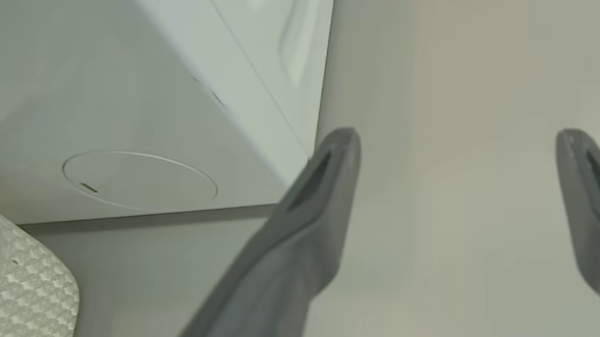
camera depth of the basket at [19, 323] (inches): 16.6
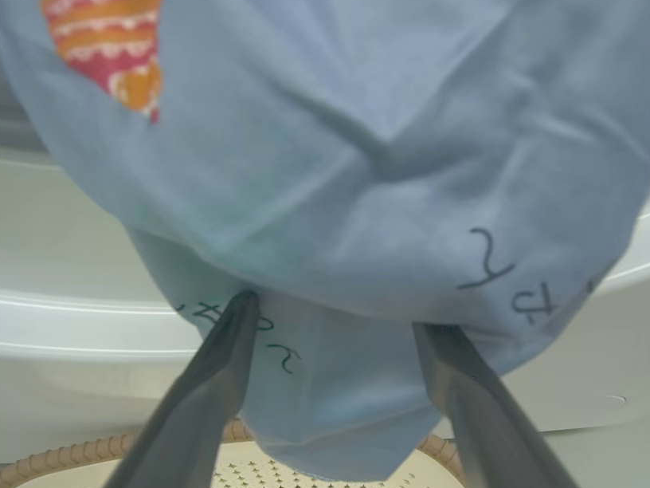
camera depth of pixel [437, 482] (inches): 8.6
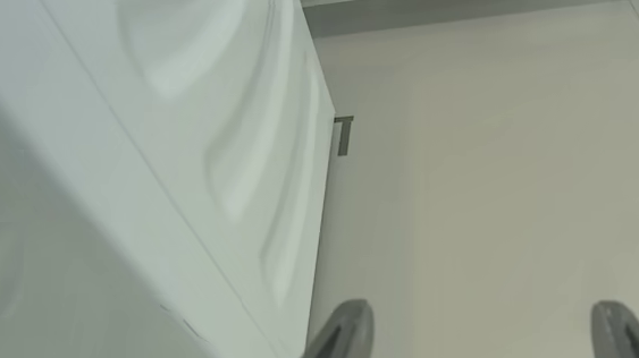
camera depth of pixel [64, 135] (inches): 10.4
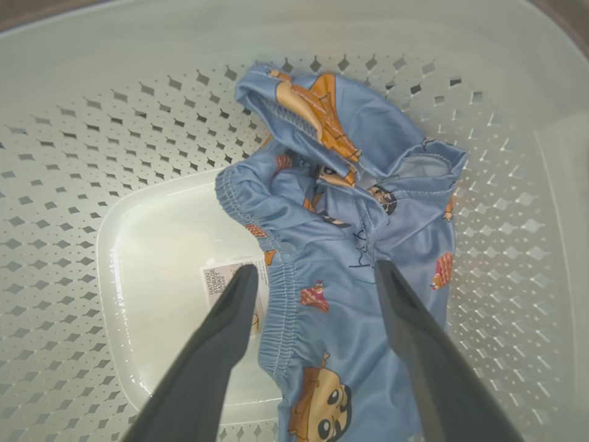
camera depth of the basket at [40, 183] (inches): 6.5
